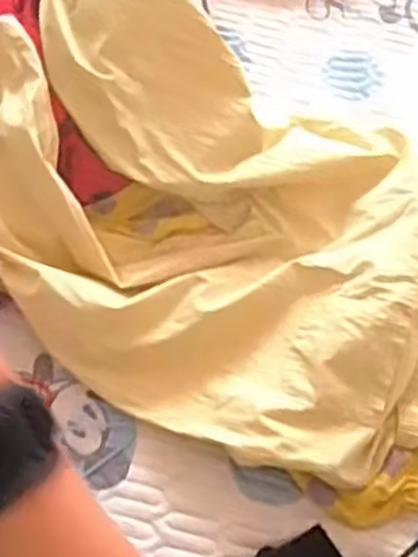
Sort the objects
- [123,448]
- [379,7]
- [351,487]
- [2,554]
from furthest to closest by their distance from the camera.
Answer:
[379,7], [123,448], [351,487], [2,554]

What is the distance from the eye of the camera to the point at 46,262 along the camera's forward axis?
2.801 feet

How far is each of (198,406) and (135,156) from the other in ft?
0.983

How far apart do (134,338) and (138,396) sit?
6.6 cm

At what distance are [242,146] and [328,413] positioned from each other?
0.334 metres

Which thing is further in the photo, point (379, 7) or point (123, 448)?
point (379, 7)

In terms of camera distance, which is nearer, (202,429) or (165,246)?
(202,429)

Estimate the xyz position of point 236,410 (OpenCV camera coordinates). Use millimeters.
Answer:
(28, 140, 807)

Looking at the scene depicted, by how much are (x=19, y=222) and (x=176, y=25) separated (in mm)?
300

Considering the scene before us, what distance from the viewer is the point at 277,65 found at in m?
1.100

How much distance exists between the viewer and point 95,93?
0.887 m

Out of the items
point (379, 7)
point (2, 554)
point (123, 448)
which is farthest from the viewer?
point (379, 7)

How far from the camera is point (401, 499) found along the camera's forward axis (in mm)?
783

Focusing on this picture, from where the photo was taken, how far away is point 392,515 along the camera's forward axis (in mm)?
778

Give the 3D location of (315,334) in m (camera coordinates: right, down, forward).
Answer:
(0.116, 0.061, 0.827)

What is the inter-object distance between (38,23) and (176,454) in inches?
21.06

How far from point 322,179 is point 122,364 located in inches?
13.15

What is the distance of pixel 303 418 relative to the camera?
2.582 ft

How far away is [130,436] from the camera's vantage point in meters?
0.838

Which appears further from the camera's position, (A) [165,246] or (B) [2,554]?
(A) [165,246]

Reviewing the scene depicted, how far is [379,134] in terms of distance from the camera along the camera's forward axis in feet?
3.217

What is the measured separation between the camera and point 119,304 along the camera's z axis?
834 mm

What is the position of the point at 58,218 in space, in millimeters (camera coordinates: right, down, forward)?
(-169, -67, 848)
